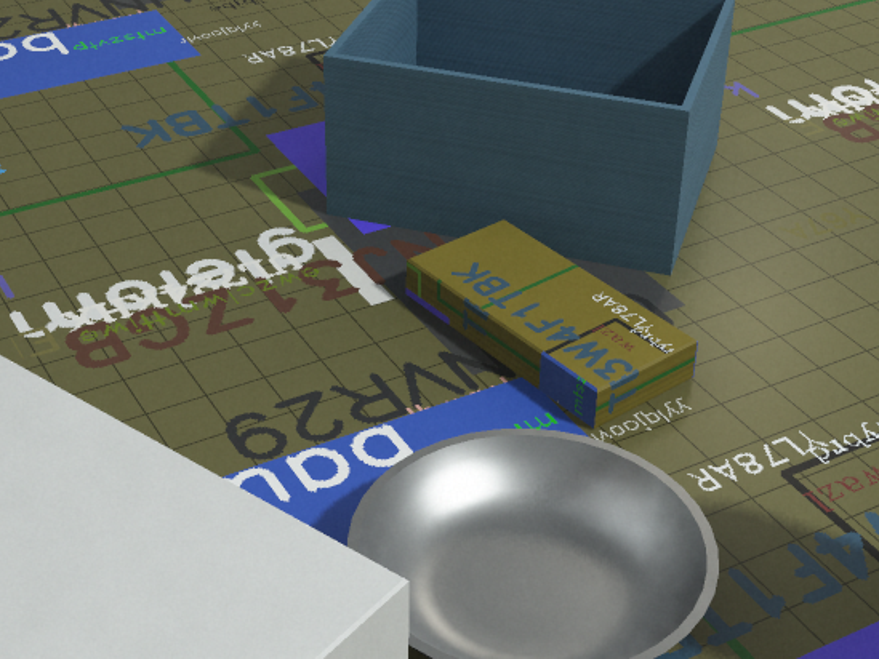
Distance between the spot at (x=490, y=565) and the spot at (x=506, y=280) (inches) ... 5
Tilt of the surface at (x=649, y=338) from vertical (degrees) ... 90
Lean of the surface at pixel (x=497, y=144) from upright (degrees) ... 0
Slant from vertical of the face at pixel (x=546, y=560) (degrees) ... 90
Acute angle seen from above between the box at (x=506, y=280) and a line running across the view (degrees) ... 51
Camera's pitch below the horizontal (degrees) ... 35
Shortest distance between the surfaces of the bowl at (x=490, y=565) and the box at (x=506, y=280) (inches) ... 1
